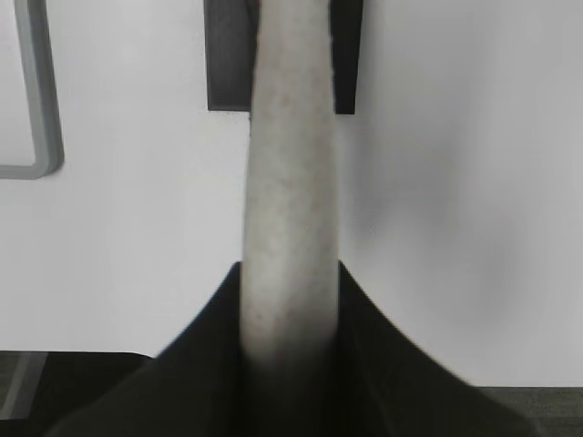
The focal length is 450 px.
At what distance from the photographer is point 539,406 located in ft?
3.801

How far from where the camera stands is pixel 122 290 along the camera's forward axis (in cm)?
28.3

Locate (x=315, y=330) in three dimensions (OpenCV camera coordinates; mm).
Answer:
(4, 25, 88)

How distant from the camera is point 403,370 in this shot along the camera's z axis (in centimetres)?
7.2

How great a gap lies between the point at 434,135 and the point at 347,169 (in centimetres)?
5.2

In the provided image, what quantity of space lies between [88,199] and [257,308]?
0.206 metres

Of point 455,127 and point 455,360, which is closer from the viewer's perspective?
point 455,127

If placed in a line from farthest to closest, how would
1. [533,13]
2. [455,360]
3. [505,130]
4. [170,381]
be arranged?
[455,360] > [505,130] > [533,13] > [170,381]

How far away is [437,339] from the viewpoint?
0.998ft

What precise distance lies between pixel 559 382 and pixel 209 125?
303 mm

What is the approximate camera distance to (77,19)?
22.6 cm

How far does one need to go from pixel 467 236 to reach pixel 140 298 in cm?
20.8

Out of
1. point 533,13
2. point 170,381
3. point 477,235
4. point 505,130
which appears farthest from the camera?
point 477,235

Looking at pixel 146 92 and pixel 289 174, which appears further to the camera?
pixel 146 92

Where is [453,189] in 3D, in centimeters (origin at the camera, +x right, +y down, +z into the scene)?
(9.5, -0.7, 26.6)

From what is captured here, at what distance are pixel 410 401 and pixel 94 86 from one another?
0.231 metres

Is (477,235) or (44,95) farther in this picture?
(477,235)

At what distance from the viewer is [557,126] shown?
0.832ft

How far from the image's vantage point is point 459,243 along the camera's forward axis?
279mm

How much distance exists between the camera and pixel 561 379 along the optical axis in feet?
1.055

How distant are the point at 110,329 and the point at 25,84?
15.7 cm

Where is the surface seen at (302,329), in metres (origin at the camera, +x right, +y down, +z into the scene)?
(0.002, 0.025, 0.087)

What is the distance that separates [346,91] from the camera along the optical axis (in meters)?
0.239
